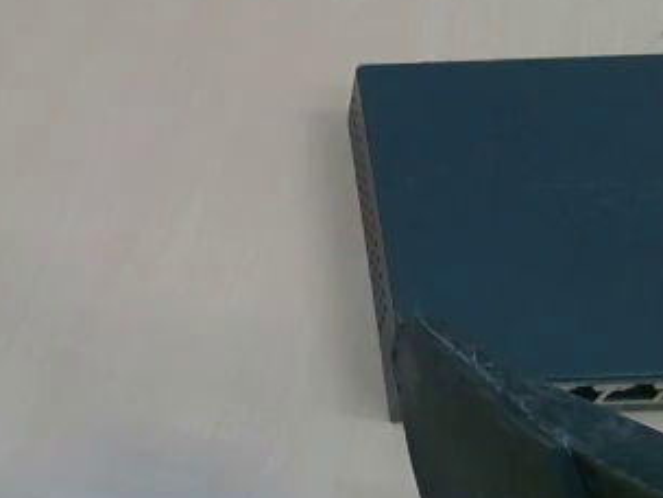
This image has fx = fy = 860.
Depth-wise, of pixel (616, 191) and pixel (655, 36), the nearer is pixel (616, 191).
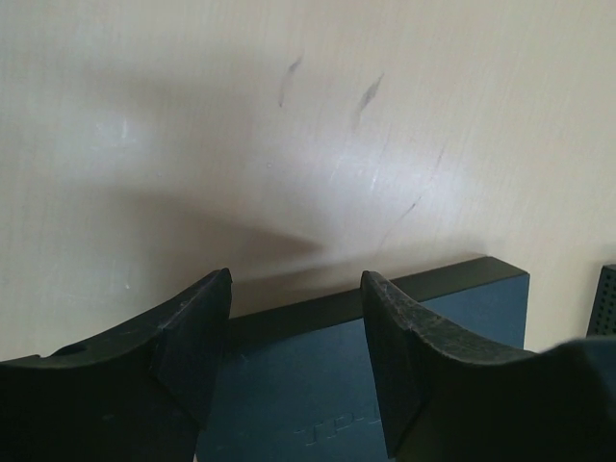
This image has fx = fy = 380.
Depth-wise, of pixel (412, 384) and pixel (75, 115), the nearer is pixel (412, 384).
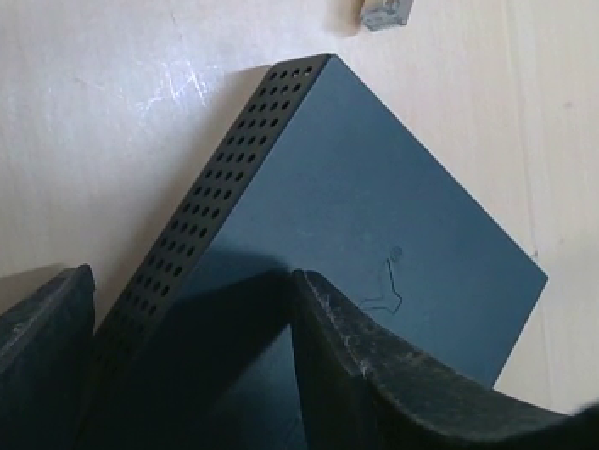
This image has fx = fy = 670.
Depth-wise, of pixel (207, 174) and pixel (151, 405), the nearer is pixel (151, 405).
